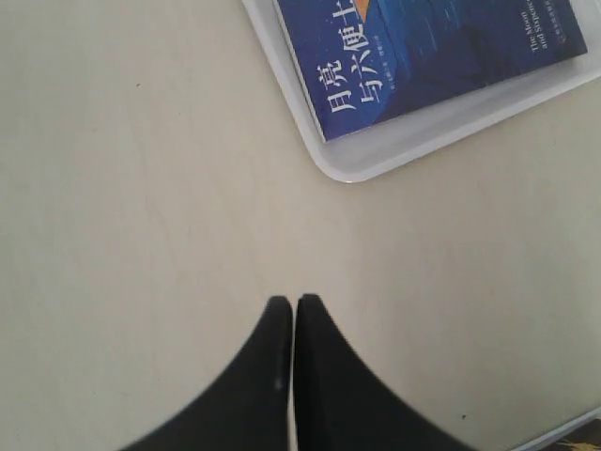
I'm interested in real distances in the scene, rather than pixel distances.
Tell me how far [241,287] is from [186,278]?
3.8 cm

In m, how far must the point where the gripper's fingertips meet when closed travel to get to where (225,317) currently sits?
0.21

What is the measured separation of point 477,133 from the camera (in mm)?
351

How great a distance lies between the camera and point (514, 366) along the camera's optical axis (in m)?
0.34

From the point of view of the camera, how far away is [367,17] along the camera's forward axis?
0.33m

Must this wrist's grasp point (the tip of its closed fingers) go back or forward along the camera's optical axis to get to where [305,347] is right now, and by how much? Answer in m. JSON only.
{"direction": "back", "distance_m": 0.026}

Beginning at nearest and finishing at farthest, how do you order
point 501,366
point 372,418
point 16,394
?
point 372,418, point 16,394, point 501,366

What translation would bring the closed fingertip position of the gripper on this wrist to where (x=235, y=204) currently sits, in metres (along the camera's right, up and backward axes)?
(-0.044, 0.033, -0.203)

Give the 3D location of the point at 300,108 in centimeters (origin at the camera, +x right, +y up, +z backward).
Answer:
(0.1, 6.9, -32.5)

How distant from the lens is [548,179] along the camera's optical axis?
35.6 centimetres

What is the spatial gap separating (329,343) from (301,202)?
240mm

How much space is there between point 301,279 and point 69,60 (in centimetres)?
21.7

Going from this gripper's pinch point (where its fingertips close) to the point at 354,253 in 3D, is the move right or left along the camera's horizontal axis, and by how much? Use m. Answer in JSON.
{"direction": "right", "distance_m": 0.040}

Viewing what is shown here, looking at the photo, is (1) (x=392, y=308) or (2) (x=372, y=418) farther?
(1) (x=392, y=308)

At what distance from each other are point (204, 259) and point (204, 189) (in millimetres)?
49

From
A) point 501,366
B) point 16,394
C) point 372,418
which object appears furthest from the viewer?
point 501,366

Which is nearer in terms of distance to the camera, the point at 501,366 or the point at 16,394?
the point at 16,394

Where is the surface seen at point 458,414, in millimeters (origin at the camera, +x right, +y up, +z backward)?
(115, -150, -337)

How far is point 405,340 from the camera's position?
1.099 ft

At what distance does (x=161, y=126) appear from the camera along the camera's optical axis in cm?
32.0

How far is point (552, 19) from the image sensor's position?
0.35m

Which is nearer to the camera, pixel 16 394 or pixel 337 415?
pixel 337 415

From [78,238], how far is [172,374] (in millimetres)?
110

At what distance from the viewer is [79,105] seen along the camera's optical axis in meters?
0.31

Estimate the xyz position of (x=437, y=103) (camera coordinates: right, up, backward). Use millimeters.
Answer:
(102, 76, -343)

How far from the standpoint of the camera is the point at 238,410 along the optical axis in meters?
0.07

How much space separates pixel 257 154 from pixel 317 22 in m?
0.10
